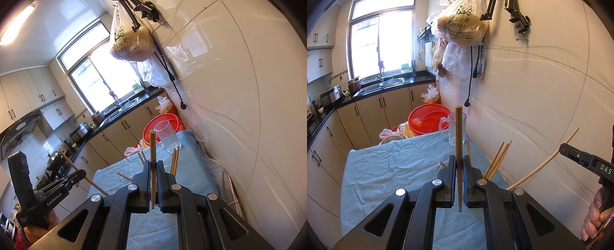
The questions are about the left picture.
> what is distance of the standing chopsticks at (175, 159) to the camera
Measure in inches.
It's roughly 11.1 in from the lens.
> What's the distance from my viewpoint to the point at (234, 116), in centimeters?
23.1 cm or so.
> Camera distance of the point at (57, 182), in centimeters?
That's 17.7 cm.
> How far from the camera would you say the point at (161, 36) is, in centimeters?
The depth is 34.1 cm.
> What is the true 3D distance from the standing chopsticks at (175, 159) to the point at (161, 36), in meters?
About 0.446 m apart.
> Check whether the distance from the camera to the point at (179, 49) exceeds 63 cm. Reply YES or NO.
NO
